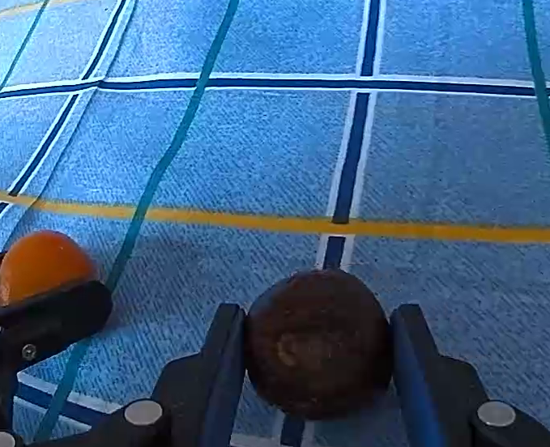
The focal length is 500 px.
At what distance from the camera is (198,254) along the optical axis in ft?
0.564

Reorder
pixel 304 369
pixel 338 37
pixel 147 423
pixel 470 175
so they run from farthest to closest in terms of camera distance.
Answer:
pixel 338 37, pixel 470 175, pixel 304 369, pixel 147 423

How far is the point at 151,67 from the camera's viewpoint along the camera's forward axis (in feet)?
0.804

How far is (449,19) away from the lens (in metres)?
0.216

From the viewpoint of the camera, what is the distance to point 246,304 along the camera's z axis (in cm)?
15.5

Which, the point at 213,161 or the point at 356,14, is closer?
the point at 213,161

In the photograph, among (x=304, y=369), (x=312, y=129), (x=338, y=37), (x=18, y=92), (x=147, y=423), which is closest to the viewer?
(x=147, y=423)

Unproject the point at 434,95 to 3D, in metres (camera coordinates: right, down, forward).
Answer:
(0.067, -0.053, 0.197)

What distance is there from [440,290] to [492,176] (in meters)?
0.052

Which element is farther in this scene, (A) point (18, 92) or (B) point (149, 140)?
(A) point (18, 92)

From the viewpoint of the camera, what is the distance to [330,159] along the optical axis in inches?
7.34

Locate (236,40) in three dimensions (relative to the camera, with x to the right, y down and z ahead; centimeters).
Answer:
(-2.1, -9.2, 24.0)

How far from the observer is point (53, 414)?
0.141 metres

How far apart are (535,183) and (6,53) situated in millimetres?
329

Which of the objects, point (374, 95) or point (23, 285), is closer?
point (23, 285)

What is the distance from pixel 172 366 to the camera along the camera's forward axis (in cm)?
9.6

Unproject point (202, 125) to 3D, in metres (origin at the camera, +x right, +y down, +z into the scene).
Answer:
(-0.032, -0.043, 0.216)

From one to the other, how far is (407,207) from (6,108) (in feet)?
0.792

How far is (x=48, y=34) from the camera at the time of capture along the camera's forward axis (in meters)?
0.289

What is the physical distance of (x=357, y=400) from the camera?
0.110 meters

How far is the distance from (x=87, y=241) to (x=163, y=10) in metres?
0.150

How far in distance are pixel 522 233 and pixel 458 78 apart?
0.085m
